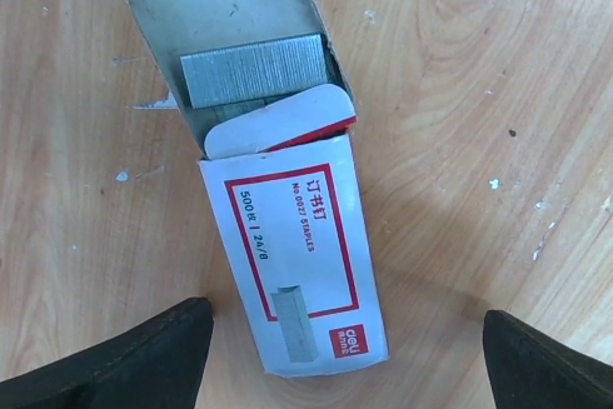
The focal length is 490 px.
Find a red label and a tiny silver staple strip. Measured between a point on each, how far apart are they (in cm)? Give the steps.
Red label: pixel (348, 342), depth: about 14.2 cm
Tiny silver staple strip: pixel (284, 66), depth: about 11.4 cm
Gap in the image plane: about 7.1 cm
Depth gap = 14.2 - 11.4 = 2.8 cm
Distance = sqrt(gap in the image plane^2 + depth gap^2) = sqrt(7.1^2 + 2.8^2) = 7.6 cm
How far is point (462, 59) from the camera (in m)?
0.121
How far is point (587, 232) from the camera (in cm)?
14.1
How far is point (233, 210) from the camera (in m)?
0.125
